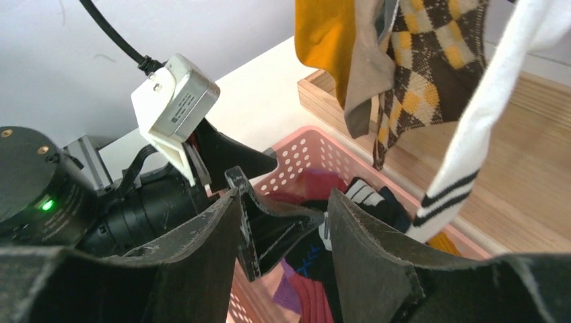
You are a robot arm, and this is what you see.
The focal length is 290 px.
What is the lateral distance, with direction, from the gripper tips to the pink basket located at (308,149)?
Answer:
Probably 3.0cm to the right.
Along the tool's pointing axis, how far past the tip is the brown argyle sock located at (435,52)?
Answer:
Close to 9.7cm.
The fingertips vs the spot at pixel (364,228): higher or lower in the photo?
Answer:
The fingertips are higher in the photo.
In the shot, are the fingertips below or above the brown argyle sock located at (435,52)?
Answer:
In the shot, the fingertips are below the brown argyle sock located at (435,52).
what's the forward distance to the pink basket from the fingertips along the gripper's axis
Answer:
Looks like 18.4cm.
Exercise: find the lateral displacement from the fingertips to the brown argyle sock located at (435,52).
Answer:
Roughly 10.0cm to the right for the brown argyle sock located at (435,52).
